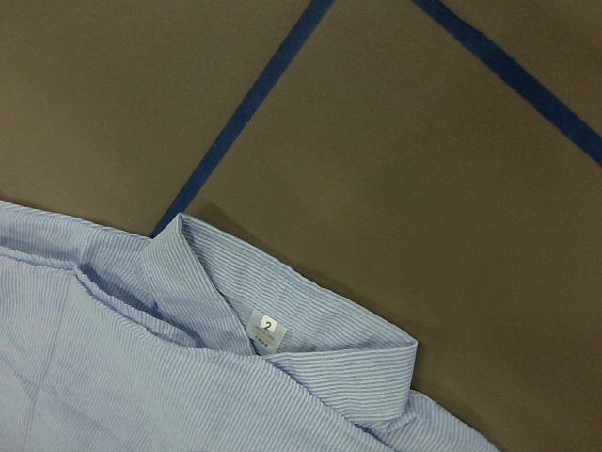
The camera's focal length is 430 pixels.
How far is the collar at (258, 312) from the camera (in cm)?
26.9
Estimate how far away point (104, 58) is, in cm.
27.1
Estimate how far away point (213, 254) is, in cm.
28.0
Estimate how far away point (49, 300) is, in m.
0.328
